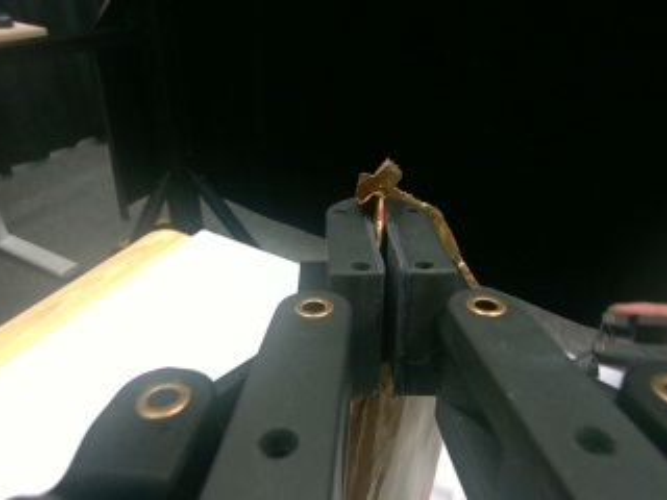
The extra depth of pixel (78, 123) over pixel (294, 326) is 2.15 meters.
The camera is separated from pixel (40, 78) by 1.99 meters.
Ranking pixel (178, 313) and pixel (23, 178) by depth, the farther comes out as pixel (23, 178).
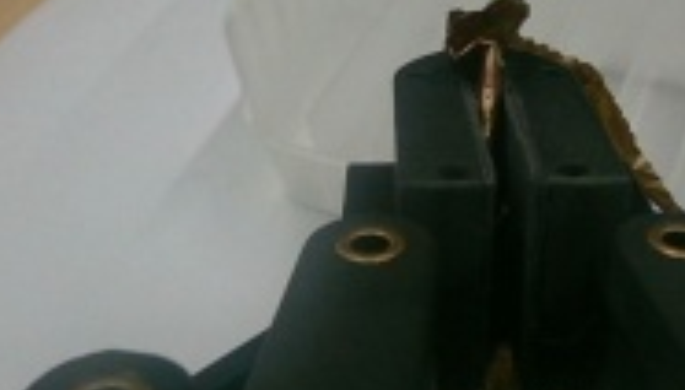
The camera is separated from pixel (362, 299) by 0.07 meters.
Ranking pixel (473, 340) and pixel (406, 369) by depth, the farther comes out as pixel (473, 340).
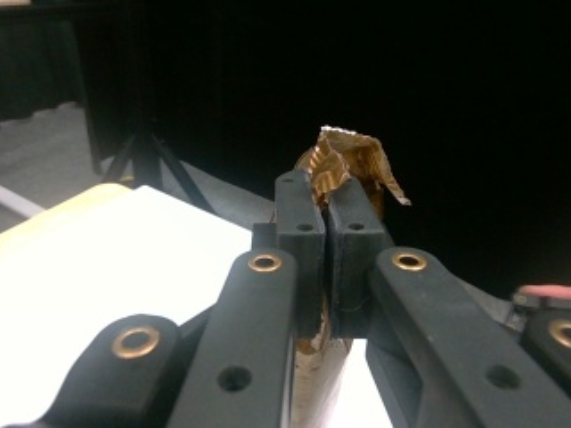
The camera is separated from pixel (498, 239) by 0.99 meters.
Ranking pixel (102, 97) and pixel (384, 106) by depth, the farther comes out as pixel (102, 97).
